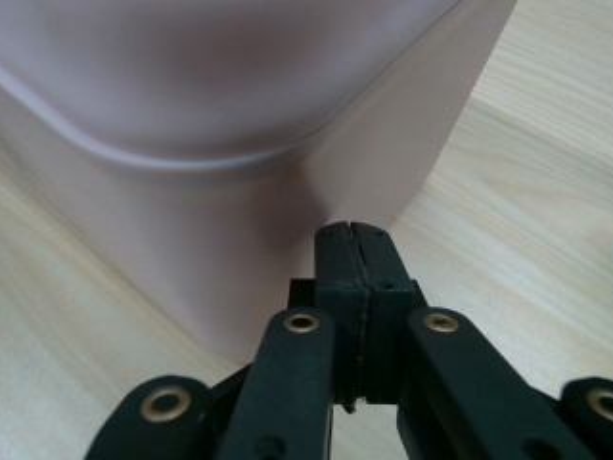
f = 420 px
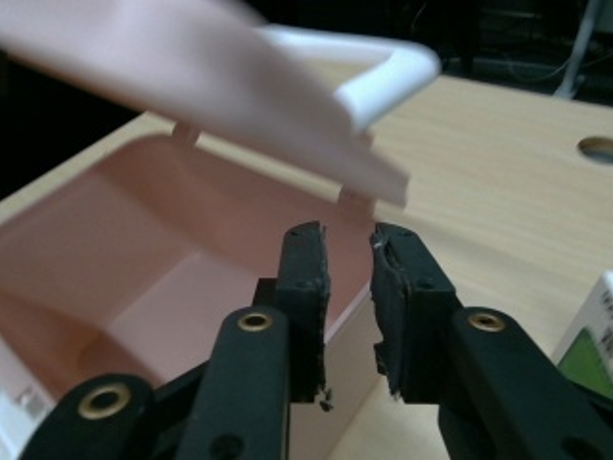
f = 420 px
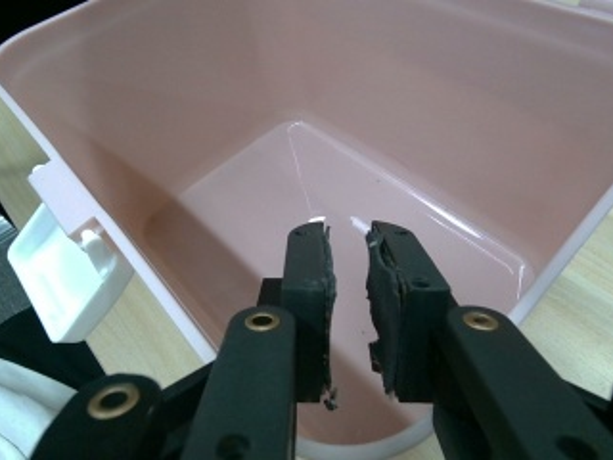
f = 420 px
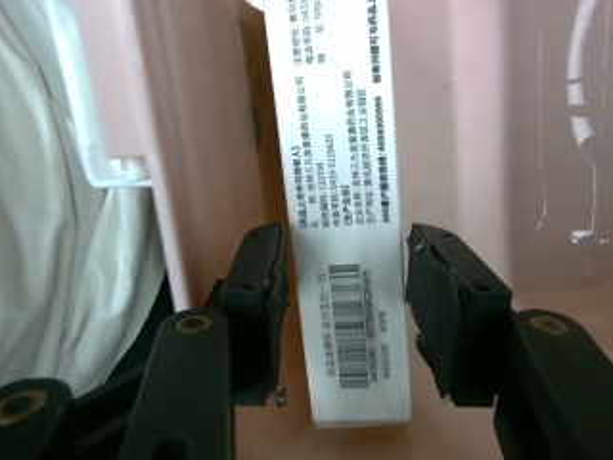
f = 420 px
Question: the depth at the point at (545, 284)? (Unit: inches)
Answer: About 7.7 inches.

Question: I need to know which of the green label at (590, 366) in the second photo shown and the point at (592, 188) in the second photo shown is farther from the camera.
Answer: The point at (592, 188) in the second photo shown.

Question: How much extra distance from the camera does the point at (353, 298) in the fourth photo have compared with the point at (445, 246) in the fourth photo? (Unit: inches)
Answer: About 0.9 inches.

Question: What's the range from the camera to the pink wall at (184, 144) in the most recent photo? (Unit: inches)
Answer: About 3.4 inches.

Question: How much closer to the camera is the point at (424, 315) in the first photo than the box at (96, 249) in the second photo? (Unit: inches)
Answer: 9.4 inches.

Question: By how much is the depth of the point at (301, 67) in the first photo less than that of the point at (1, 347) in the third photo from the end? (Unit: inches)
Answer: 4.8 inches.

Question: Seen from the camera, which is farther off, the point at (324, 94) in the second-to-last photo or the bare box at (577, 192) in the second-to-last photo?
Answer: The point at (324, 94) in the second-to-last photo.

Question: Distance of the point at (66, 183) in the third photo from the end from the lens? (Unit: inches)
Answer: About 10.9 inches.

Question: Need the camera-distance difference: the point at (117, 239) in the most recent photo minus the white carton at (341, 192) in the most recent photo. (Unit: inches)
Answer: About 5.9 inches.

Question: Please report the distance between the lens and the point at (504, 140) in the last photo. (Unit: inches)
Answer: About 7.2 inches.

